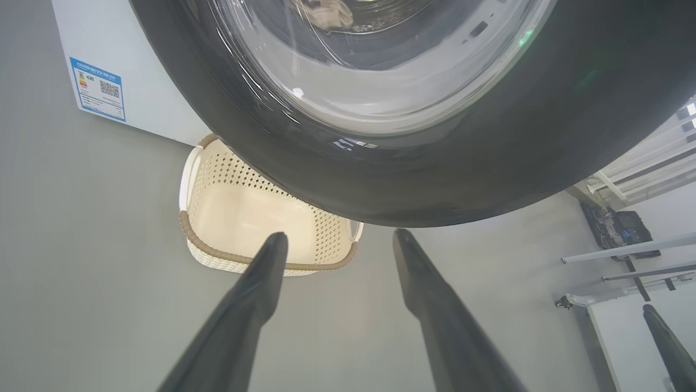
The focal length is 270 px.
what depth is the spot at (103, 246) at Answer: 38 cm.
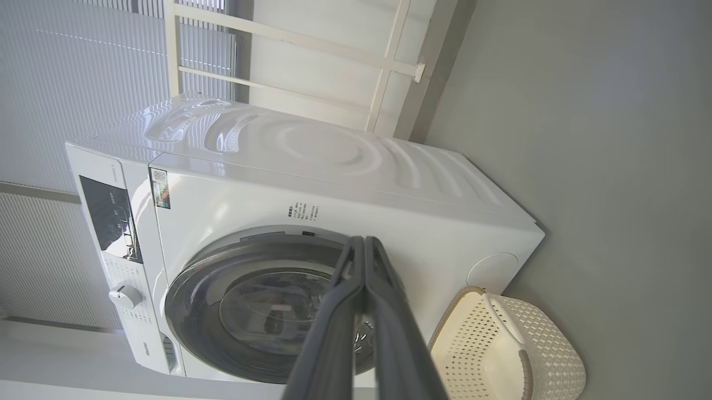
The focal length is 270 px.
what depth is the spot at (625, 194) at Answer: 41 cm.
